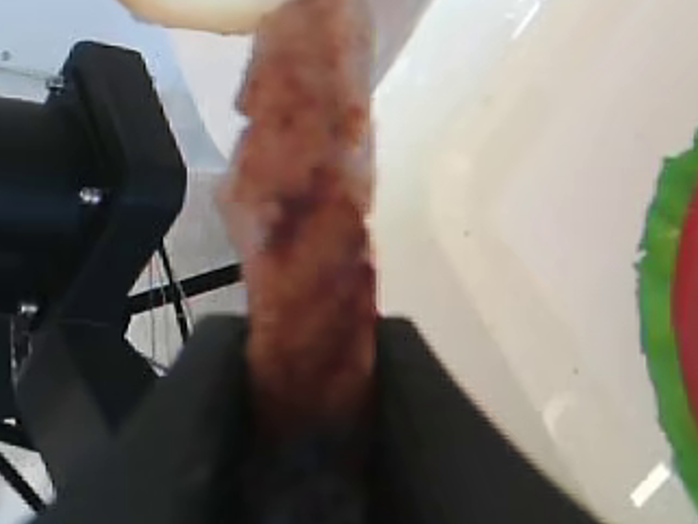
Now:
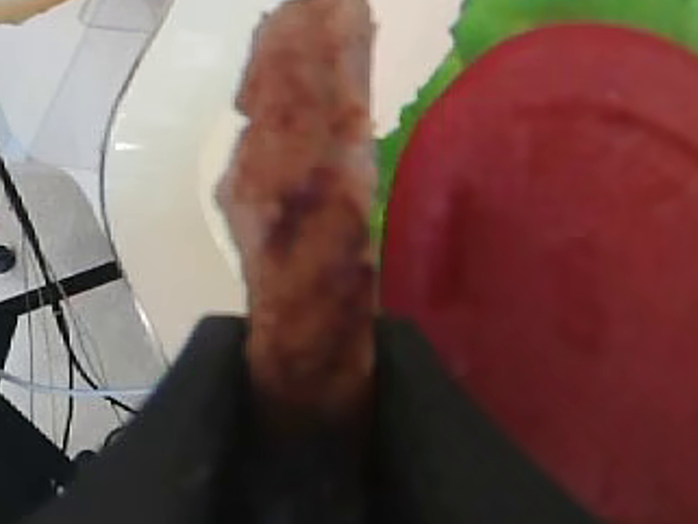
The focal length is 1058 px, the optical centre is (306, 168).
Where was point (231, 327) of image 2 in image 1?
on the gripper
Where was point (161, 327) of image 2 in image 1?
hidden
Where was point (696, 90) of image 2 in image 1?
out of view
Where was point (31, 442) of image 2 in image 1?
hidden
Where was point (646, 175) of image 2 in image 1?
out of view
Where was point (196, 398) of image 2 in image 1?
on the gripper
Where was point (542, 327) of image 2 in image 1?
out of view
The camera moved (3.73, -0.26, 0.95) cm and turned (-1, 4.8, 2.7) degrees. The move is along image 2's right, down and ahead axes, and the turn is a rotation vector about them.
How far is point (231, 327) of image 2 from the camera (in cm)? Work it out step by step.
Same point in image 1: it moves with the camera, so can't triangulate
Estimated depth ~ 11.4 cm
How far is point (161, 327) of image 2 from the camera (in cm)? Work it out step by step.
Same point in image 1: hidden, so can't triangulate
Estimated depth ~ 25.7 cm
